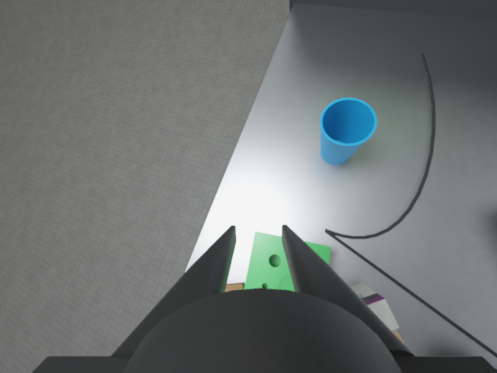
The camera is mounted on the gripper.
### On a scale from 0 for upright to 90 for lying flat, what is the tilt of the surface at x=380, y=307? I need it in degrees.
90 degrees

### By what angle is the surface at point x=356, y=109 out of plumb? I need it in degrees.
6 degrees

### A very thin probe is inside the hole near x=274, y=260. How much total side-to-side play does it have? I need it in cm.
1.8 cm

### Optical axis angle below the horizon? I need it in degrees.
71 degrees

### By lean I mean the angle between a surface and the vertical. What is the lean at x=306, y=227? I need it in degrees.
90 degrees

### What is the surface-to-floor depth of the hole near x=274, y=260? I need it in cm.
3.0 cm

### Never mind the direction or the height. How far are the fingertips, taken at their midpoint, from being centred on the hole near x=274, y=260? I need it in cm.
3.7 cm

